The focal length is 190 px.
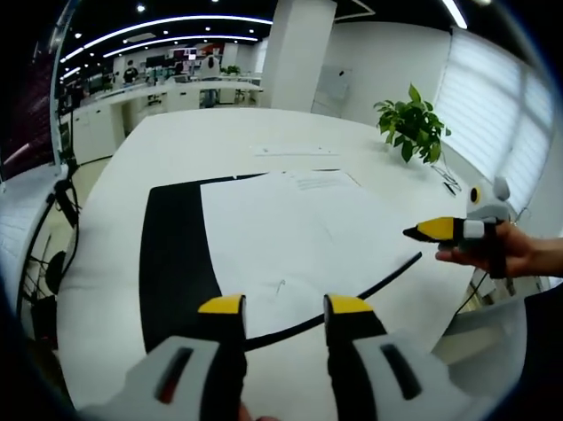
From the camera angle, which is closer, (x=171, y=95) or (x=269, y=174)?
(x=269, y=174)

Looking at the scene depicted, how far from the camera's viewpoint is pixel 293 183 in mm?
397

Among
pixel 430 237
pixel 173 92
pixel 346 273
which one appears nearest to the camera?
pixel 430 237

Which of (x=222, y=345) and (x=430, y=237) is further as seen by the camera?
(x=430, y=237)

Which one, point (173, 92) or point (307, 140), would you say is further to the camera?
point (173, 92)

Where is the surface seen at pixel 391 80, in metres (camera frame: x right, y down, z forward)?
(1.594, -1.914, 1.885)

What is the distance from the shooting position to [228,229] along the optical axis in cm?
28.1

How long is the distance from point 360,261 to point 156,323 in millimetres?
299

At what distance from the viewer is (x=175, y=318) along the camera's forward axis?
0.17 meters

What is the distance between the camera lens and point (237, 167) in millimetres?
424

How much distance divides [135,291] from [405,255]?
438 millimetres

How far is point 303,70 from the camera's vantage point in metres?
2.26

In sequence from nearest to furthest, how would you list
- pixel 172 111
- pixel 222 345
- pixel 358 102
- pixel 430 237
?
pixel 222 345 → pixel 430 237 → pixel 172 111 → pixel 358 102

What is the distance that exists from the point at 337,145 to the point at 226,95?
15.332 ft

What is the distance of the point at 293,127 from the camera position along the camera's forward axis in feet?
2.48

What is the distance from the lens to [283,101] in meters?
2.55

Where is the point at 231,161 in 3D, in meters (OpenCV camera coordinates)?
(-0.124, -0.120, 0.439)

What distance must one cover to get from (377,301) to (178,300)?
27.1 centimetres

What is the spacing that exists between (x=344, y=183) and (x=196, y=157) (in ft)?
1.25

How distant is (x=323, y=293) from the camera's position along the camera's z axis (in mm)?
223

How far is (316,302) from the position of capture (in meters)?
0.21

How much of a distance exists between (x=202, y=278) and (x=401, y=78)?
3.06 meters

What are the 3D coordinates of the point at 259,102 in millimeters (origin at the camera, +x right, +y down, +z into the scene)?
(-373, -1823, 2766)
